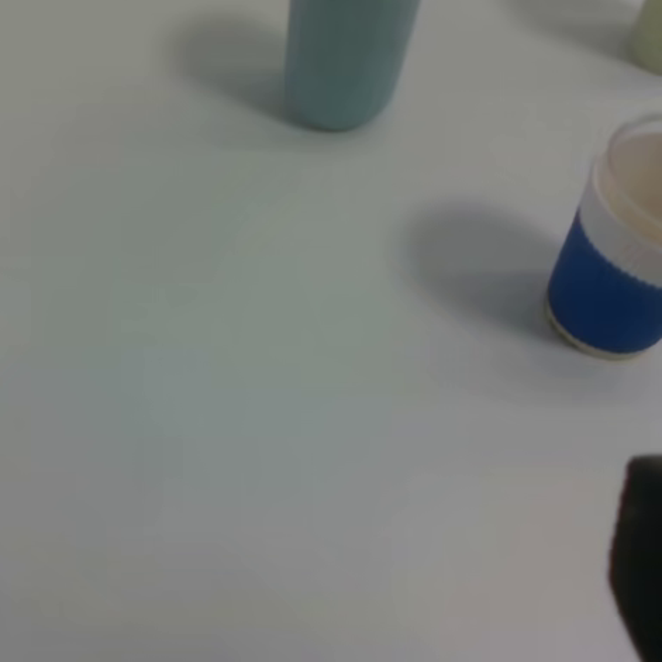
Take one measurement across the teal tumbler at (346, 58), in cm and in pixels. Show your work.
Physical size: about 5.7 cm
Edges: (288, 58), (403, 58)
Apparent size = 403 - 288 = 115 px
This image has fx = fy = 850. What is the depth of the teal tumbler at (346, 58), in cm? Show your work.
Depth = focal length * physical size / apparent size = 850 * 5.7 / 115 = 42.1 cm
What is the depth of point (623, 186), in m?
0.32
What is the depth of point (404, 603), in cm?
30.4
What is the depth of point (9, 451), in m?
0.34
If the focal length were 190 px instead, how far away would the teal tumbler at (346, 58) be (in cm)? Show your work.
Depth = focal length * physical size / apparent size = 190 * 5.7 / 115 = 9.4 cm
